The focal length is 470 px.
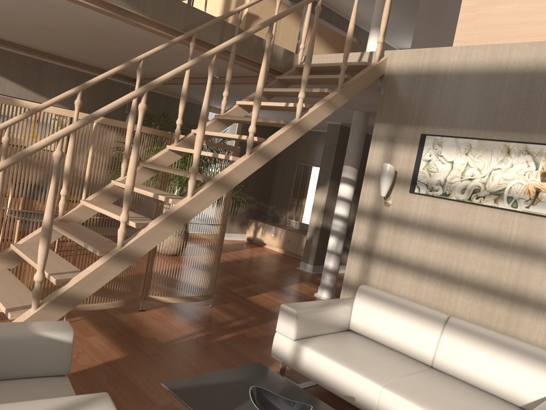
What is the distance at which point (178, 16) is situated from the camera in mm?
3879

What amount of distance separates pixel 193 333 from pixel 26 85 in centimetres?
443

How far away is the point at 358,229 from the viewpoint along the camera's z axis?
4235mm

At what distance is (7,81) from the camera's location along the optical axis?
6170 mm

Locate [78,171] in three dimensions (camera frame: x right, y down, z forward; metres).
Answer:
(-2.89, -0.50, 7.01)

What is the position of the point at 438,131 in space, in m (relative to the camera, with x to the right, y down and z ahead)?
(1.32, -0.58, 3.77)

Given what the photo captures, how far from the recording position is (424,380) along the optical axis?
113 inches

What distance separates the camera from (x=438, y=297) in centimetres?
366

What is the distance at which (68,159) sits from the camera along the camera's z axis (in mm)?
3352

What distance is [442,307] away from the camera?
3630 mm

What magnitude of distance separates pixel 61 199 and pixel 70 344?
1499 mm

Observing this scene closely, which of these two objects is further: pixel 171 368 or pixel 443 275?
pixel 443 275

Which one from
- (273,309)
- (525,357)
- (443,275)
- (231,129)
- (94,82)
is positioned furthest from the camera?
(231,129)

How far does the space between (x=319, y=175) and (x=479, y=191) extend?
414cm

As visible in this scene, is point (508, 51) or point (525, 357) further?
point (508, 51)

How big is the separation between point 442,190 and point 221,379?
2.22 meters

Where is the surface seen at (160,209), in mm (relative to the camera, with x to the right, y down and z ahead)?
(-1020, 41, 4275)

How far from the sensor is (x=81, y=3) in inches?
133

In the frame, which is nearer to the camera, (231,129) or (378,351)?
(378,351)

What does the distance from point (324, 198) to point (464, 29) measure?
3.86m

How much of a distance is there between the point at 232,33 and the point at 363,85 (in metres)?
1.28

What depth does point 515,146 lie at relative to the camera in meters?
3.34

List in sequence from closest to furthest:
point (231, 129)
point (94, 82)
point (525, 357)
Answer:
point (525, 357) < point (94, 82) < point (231, 129)
